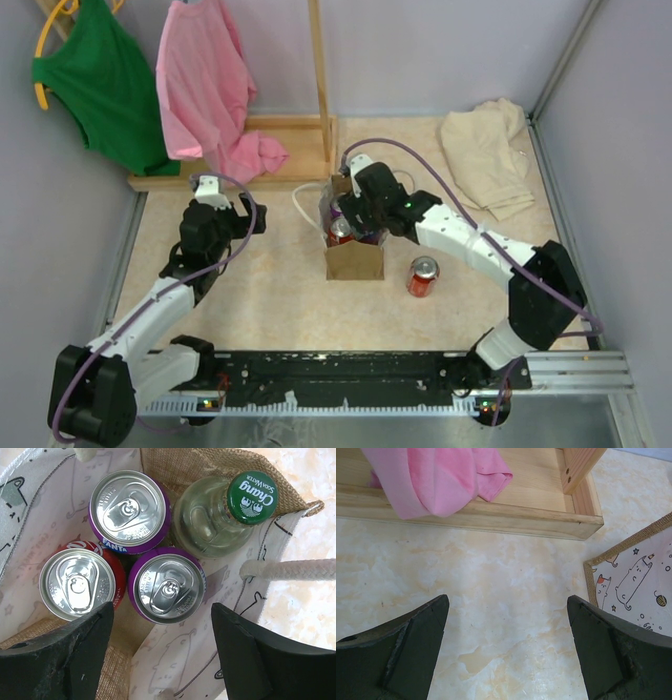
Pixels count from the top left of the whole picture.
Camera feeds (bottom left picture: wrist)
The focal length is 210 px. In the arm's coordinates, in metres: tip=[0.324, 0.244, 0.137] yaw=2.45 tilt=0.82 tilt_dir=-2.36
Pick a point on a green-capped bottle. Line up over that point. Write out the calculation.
Green-capped bottle: at (252, 496)
Going straight down, the gripper lands at: (161, 602)
Error right in the image ≈ 0.038 m
Error up in the image ≈ 0.061 m
Image right, in the arm's axes = (cos(yaw), sin(yaw)) = (cos(2.45), sin(2.45)) = (-0.770, 0.638)
Image up, in the arm's axes = (-sin(yaw), cos(yaw)) = (-0.638, -0.770)
Move = error right * image right + error up * image up = 0.038 * (-0.770, 0.638) + 0.061 * (-0.638, -0.770) = (-0.068, -0.023) m
New position = tip + move = (0.324, 0.244) + (-0.068, -0.023) = (0.256, 0.221) m
Length of the move = sqrt((-0.068)^2 + (-0.023)^2) = 0.072 m
Lined up before moving (within 0.02 m)? 0.072 >= 0.02, so no
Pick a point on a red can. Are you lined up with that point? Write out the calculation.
Red can: at (79, 584)
Going straight down, the gripper lands at: (161, 602)
Error right in the image ≈ -0.060 m
Error up in the image ≈ 0.013 m
Image right, in the arm's axes = (cos(yaw), sin(yaw)) = (cos(2.45), sin(2.45)) = (-0.770, 0.638)
Image up, in the arm's axes = (-sin(yaw), cos(yaw)) = (-0.638, -0.770)
Move = error right * image right + error up * image up = -0.060 * (-0.770, 0.638) + 0.013 * (-0.638, -0.770) = (0.038, -0.048) m
New position = tip + move = (0.324, 0.244) + (0.038, -0.048) = (0.362, 0.196) m
Length of the move = sqrt(0.038^2 + (-0.048)^2) = 0.061 m
Lined up (within 0.02 m)? 0.061 >= 0.02, so no
